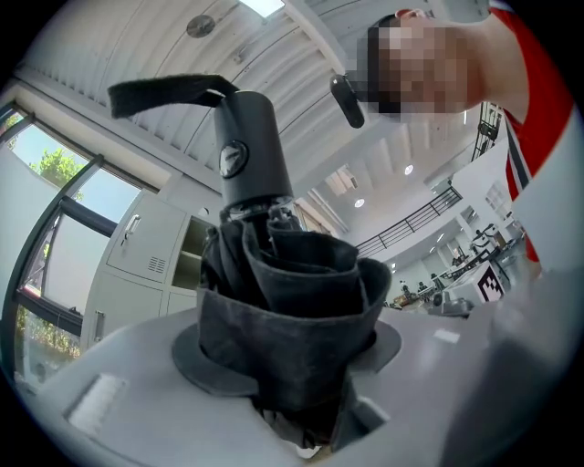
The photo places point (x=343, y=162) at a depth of 1.69 m.
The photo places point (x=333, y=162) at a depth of 1.67 m.
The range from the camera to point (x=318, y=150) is 1.63 m.
